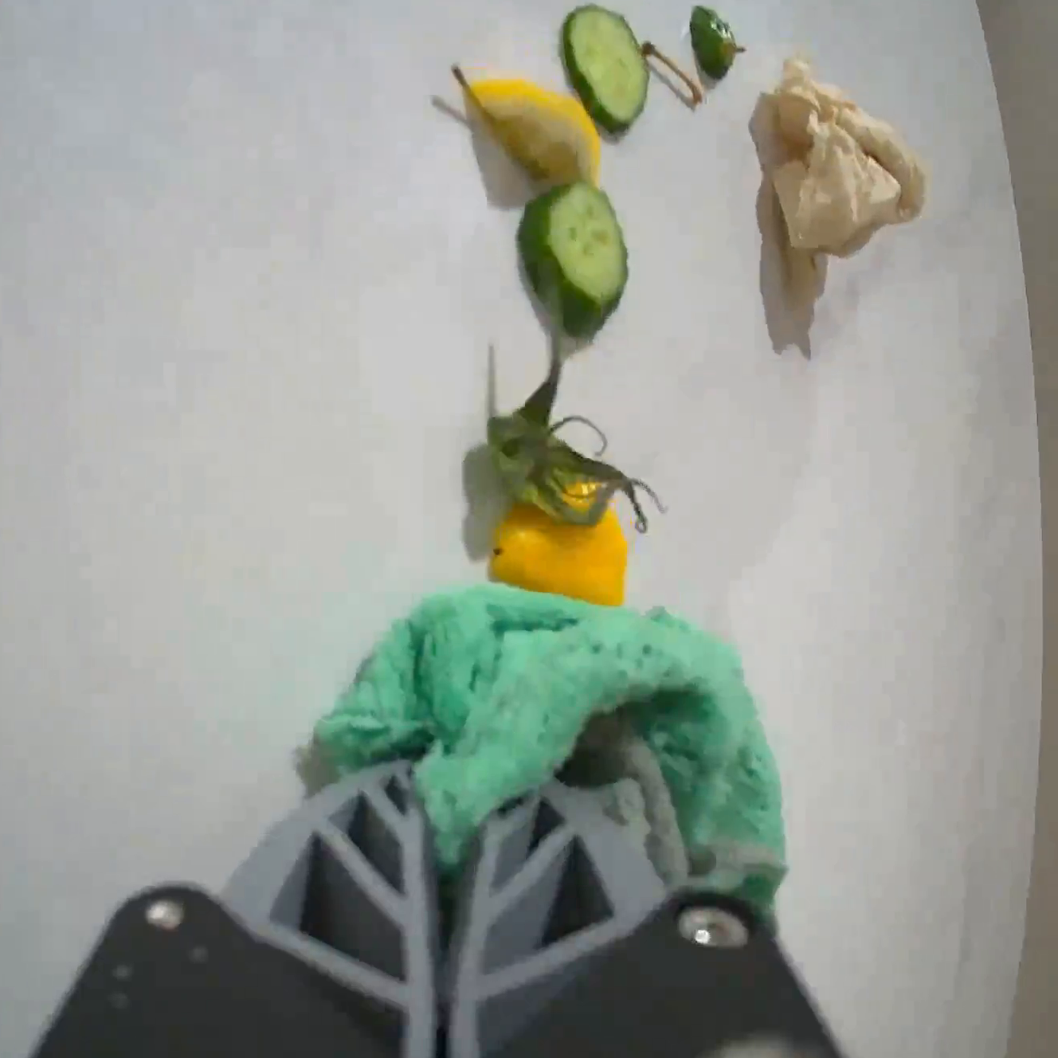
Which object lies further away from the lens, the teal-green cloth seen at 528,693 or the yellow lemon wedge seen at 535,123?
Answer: the yellow lemon wedge
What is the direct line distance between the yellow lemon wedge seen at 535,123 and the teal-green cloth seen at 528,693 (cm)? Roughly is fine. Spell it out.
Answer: ten centimetres
